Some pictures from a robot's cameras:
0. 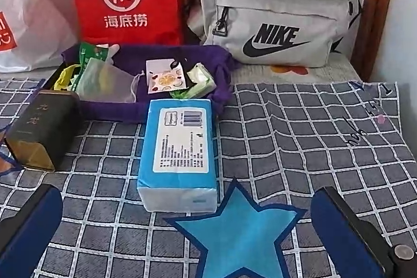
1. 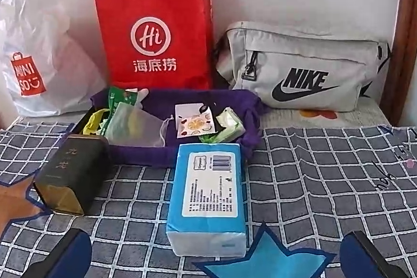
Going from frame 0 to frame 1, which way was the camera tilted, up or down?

up

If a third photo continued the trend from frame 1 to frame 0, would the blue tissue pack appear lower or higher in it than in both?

higher

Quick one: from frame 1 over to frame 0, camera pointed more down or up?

down

